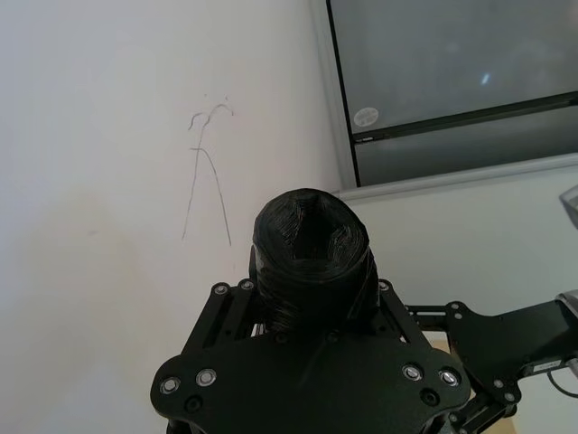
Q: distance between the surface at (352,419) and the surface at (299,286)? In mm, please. 44mm
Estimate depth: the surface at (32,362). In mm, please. 189mm
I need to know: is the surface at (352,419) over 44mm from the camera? yes
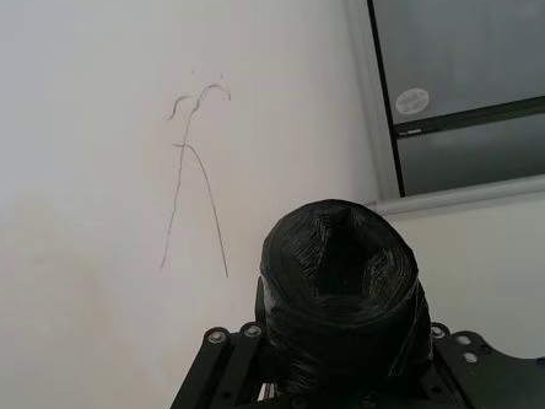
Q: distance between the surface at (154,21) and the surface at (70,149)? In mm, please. 134mm
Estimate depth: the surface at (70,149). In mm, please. 270mm
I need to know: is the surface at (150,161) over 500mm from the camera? no
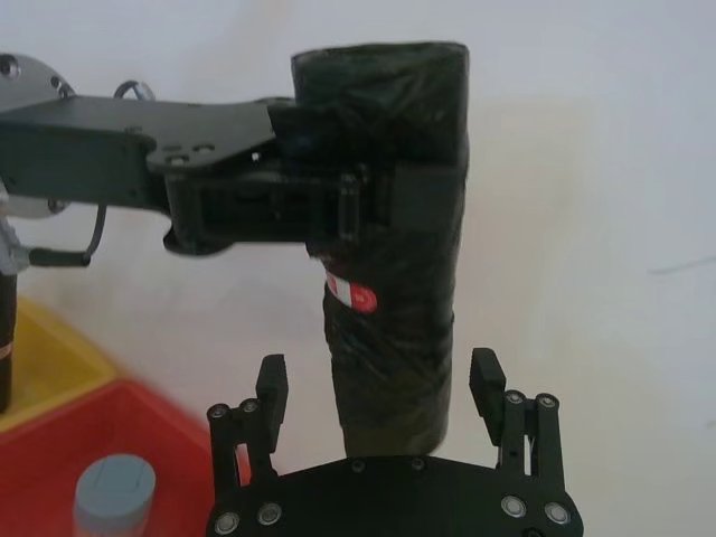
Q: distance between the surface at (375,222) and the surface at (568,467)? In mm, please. 241mm
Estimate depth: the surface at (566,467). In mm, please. 272mm
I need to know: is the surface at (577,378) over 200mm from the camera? yes
